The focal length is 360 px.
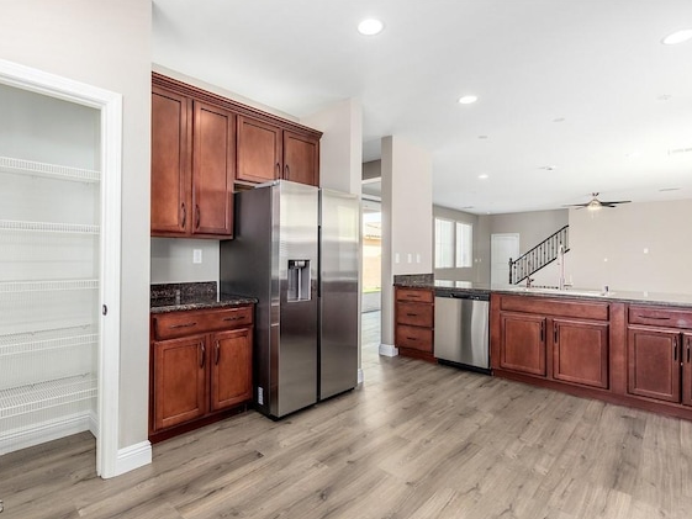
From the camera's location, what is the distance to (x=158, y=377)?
2332mm

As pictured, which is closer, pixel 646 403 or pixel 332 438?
pixel 332 438

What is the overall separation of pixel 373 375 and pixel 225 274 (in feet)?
6.30

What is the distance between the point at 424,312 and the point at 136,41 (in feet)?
12.6

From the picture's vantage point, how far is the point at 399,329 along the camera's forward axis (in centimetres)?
474

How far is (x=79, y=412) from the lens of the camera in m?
2.53

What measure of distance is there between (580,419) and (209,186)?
3.49m

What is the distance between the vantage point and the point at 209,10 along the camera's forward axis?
7.58ft

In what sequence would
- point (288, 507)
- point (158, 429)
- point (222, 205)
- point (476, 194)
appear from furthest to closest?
point (476, 194), point (222, 205), point (158, 429), point (288, 507)

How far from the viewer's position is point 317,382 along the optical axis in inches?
121

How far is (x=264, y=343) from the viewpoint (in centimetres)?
284

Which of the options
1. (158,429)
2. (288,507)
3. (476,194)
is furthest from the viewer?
(476,194)

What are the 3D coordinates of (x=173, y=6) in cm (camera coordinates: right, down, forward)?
(-111, -162, 225)

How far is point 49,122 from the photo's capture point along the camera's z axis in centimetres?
241

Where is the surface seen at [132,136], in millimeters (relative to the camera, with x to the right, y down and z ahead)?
(-1283, -740, 2102)

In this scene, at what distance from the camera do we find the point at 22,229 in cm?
218

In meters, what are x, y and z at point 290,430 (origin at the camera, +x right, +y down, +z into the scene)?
(-0.41, 1.26, 2.63)

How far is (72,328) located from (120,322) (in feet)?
2.61

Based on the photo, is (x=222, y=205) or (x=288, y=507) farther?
(x=222, y=205)

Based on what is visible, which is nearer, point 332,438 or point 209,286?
point 332,438

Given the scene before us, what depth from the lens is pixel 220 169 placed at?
2.94 meters

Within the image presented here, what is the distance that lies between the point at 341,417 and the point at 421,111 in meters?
3.22

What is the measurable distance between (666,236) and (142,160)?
12150mm
